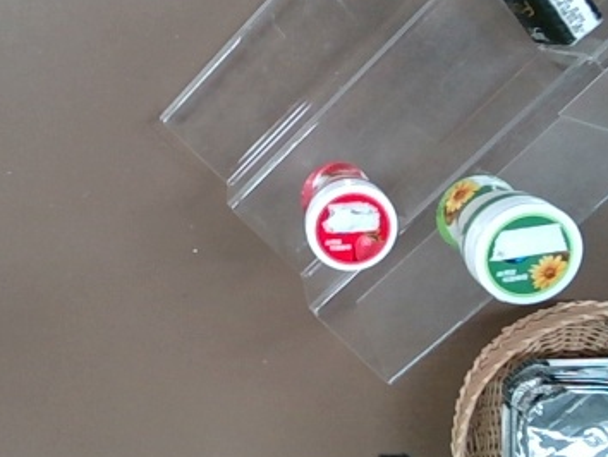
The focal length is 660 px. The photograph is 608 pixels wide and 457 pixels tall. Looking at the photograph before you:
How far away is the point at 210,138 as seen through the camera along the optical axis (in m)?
0.554

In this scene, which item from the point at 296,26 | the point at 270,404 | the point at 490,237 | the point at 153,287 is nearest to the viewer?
the point at 490,237

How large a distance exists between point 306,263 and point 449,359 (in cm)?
21.2

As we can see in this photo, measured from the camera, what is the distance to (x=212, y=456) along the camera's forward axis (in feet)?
2.098

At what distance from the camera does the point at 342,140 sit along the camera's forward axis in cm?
47.6

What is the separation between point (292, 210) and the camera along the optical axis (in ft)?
1.602

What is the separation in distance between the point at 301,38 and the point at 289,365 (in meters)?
0.292

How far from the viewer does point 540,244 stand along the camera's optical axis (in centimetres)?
34.7

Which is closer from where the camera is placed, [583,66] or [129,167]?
[583,66]

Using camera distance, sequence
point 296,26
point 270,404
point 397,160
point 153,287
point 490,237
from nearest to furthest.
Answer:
1. point 490,237
2. point 397,160
3. point 296,26
4. point 153,287
5. point 270,404

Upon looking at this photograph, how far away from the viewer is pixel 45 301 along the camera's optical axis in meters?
0.584

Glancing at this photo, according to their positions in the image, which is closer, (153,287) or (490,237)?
(490,237)

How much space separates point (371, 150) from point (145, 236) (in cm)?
21.9

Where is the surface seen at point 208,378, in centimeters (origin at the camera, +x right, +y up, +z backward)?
(-9.0, -14.2, -61.6)

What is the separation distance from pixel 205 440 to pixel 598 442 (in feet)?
1.139

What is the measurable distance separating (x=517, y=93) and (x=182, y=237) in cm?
29.1

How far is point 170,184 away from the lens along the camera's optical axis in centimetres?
56.3

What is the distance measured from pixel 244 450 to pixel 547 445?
270mm

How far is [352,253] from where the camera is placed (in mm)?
409

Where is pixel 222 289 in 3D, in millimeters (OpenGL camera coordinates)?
(-74, -55, -593)

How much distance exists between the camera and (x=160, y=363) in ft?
1.995

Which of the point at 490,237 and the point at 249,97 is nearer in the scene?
the point at 490,237

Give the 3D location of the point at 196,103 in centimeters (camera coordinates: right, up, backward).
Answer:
(-9.0, 10.3, -54.5)
